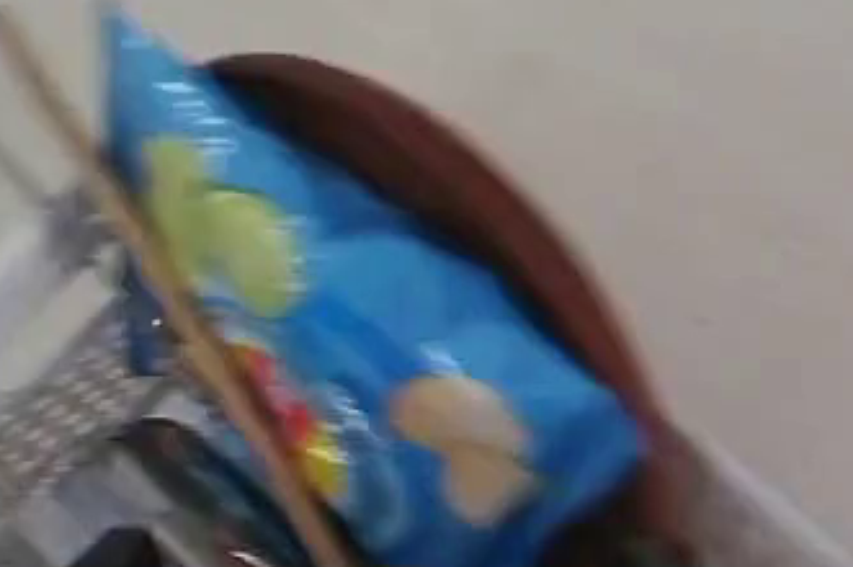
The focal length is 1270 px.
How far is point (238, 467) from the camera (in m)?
0.301
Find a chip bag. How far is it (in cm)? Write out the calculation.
Pixel: (441, 423)
Endpoints: (109, 94), (550, 535)
Size in the image = sqrt((550 - 109)**2 + (535 - 94)**2) = 624 px
Actual size ~ 12.7 cm
Depth = focal length * actual size / size in the image = 1270 * 12.7 / 624 = 25.8 cm
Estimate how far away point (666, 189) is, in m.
0.360
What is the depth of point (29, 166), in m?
0.409
